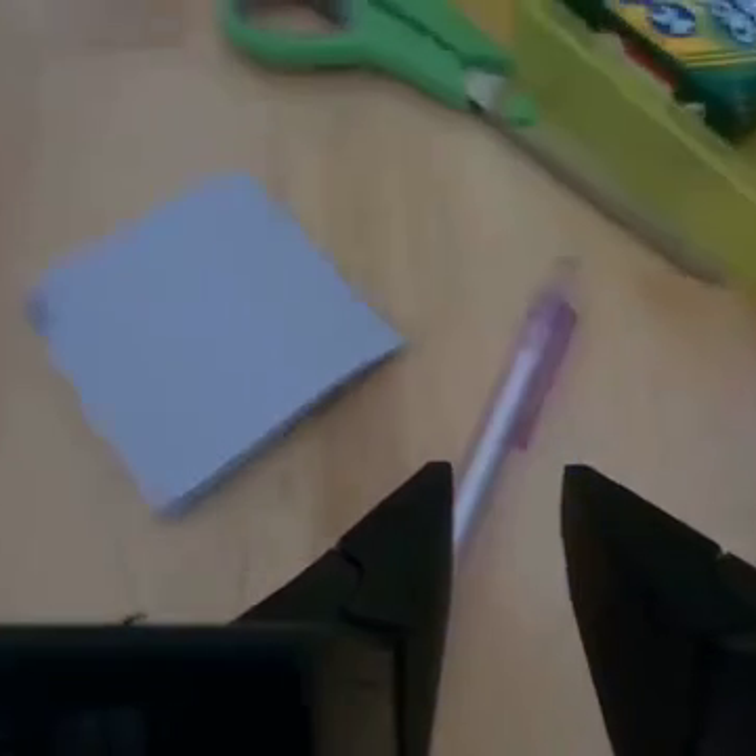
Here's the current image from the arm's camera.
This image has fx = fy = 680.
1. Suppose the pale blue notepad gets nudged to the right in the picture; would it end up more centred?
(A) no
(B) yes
(B)
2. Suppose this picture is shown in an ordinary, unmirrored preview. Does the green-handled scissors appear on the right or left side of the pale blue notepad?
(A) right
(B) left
(A)
